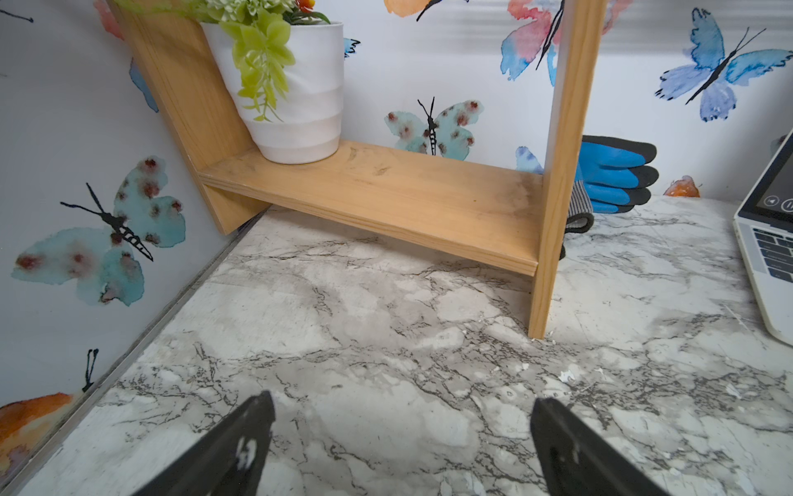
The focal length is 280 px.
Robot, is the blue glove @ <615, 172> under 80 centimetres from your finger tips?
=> Yes.
